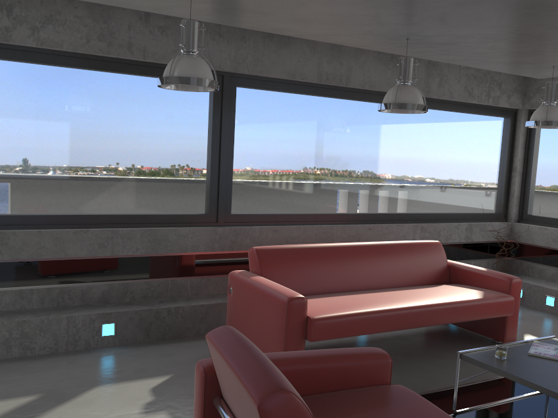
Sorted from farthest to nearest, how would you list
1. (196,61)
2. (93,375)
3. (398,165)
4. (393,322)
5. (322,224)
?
(398,165) > (322,224) > (393,322) > (93,375) > (196,61)

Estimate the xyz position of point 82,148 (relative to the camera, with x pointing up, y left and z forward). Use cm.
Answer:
(53, 172, 509)

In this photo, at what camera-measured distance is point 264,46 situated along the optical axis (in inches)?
225

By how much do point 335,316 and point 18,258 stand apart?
263cm

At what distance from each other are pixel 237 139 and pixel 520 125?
4052 millimetres

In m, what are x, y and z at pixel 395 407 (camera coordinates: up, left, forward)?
(-0.94, -0.55, 2.75)

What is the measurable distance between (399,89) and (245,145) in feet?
6.18

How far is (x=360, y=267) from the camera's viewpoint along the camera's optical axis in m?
5.50

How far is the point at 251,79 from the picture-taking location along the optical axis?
228 inches

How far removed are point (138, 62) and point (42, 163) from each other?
121cm

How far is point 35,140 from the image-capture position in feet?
16.1

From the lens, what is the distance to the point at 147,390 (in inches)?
159

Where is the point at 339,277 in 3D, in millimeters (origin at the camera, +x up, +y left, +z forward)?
(-626, -559, 5357)

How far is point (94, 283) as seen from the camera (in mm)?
5120

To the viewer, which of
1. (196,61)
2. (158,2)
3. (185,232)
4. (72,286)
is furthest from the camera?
(185,232)

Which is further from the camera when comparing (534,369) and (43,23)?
(43,23)

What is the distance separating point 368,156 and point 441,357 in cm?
251

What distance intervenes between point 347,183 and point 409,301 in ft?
6.58

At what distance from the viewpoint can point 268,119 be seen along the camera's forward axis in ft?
19.6

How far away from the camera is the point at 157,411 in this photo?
373 cm

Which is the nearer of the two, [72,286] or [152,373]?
[152,373]

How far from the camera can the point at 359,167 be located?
21.8 ft

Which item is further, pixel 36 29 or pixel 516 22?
pixel 36 29
